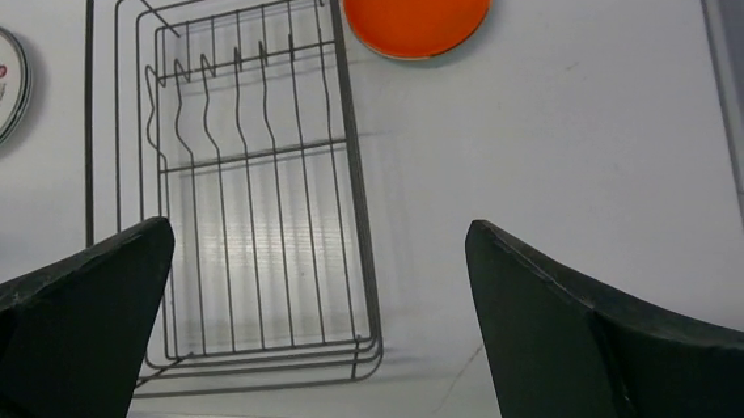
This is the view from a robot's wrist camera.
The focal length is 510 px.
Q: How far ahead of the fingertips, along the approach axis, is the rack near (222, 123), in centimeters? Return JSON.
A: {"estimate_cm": 31.7}
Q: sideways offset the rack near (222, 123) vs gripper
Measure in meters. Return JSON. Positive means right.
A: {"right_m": -0.122}
